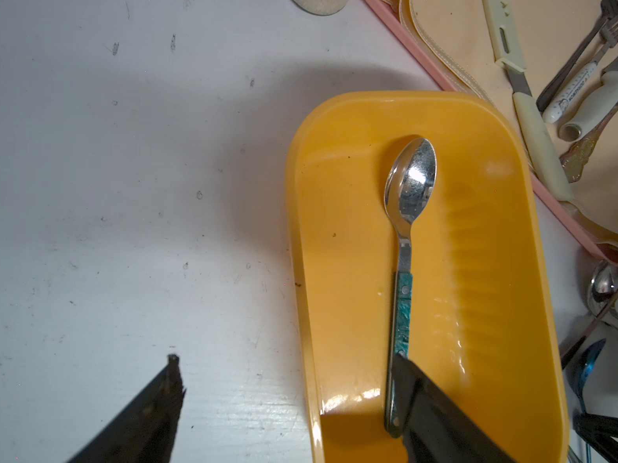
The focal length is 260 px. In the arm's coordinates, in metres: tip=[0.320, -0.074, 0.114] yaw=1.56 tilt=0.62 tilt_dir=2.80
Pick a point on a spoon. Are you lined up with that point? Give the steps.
Spoon: at (408, 191)
Spot straight below the gripper: (254, 310)
Error right in the image ≈ 0.116 m
Error up in the image ≈ 0.083 m
Image right, in the arm's axes = (cos(yaw), sin(yaw)) = (cos(1.56), sin(1.56)) = (0.011, 1.000)
Image up, in the arm's axes = (-sin(yaw), cos(yaw)) = (-1.000, 0.011)
Move = error right × image right + error up × image up = 0.116 × (0.011, 1.000) + 0.083 × (-1.000, 0.011) = (-0.082, 0.117) m
New position = tip + move = (0.320, -0.074) + (-0.082, 0.117) = (0.238, 0.043) m
Length of the move = √((-0.082)² + 0.117²) = 0.143 m
Lined up (within 0.02 m)? 0.143 ≥ 0.02, so no
